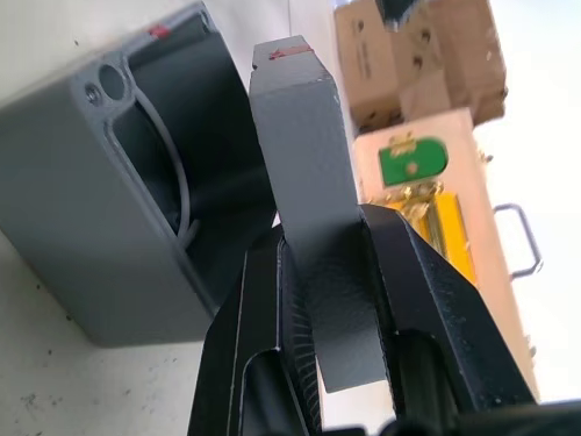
Along the camera's viewing axis, the box at pixel column 73, row 235 is 10 centimetres out.
Along the camera's viewing axis, the lid at pixel column 301, row 142 is 8 centimetres out.
Along the camera's viewing axis, point column 41, row 62 is 12 centimetres out.
Along the camera's viewing axis, point column 453, row 94 is 59 centimetres out.
Along the camera's viewing axis, point column 37, row 265 is 11 centimetres out.
Along the camera's viewing axis, point column 95, row 228 is 10 centimetres out.
